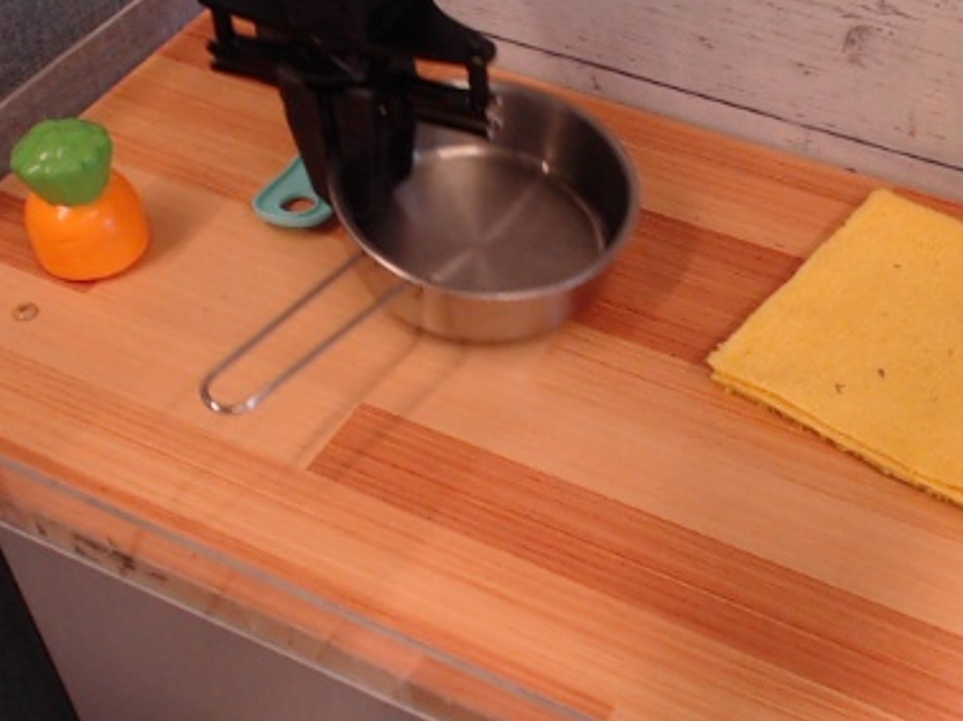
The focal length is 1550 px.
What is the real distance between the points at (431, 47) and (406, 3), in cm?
2.8
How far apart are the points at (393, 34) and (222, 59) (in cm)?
7.0
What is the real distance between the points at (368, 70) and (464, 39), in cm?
3.5
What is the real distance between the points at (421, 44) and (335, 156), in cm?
6.3
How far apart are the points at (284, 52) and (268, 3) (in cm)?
1.5
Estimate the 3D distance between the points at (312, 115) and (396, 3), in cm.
4.4
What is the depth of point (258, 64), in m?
0.49
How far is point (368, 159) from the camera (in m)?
0.49
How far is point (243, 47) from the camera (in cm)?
49.4
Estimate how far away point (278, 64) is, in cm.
47.9
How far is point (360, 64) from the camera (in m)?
0.48
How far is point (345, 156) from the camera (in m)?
0.51
